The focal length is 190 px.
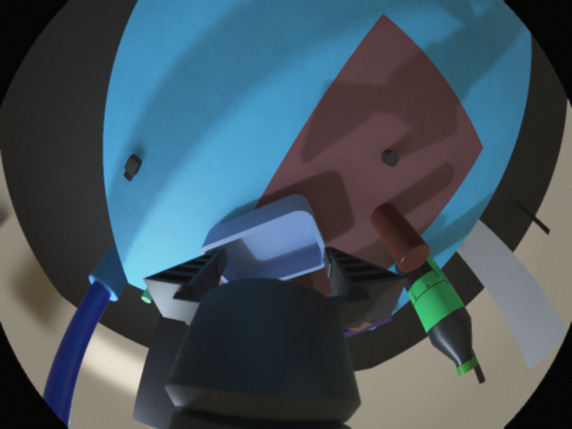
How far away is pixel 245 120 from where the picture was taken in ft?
0.492

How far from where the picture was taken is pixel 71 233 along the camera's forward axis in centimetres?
97.7

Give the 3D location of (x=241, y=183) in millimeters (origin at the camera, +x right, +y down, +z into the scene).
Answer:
(-44, -30, 182)

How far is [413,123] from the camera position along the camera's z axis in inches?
5.92

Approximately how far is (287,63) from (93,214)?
64.56 inches

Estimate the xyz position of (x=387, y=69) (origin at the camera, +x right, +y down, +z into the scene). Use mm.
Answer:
(95, -136, 123)

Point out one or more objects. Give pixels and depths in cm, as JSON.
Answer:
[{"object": "cylinder", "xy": [399, 238], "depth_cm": 15.5}, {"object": "cap", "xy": [390, 157], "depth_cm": 16.0}, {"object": "plug", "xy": [132, 166], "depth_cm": 15.1}, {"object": "tray", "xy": [271, 244], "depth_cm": 22.0}, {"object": "bottle", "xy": [441, 314], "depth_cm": 15.1}]

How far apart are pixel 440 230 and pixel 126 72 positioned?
1.507 feet

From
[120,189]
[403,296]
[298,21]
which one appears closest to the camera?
[298,21]

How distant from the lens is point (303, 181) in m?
0.184

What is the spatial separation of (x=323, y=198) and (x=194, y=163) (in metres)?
0.136

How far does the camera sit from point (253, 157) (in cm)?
16.9

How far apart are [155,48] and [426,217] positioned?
37.8 cm

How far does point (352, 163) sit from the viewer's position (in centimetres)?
17.4

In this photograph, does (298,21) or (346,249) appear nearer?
(298,21)

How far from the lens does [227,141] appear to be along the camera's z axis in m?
0.159

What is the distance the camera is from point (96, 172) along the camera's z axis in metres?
0.742
